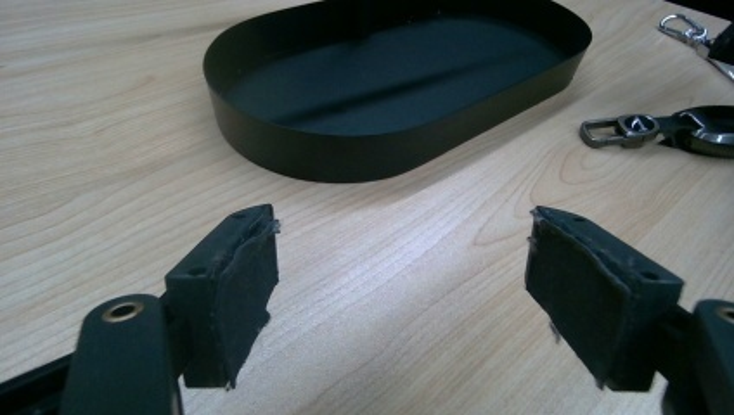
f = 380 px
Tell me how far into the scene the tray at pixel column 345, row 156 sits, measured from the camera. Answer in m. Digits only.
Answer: 0.182
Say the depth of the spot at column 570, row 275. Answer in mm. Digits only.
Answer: 82
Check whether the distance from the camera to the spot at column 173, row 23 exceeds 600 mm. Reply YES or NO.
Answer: NO
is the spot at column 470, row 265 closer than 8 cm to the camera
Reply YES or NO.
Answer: NO
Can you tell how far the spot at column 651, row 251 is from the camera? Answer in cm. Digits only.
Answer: 17.9
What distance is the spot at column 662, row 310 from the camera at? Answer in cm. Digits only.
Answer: 6.5
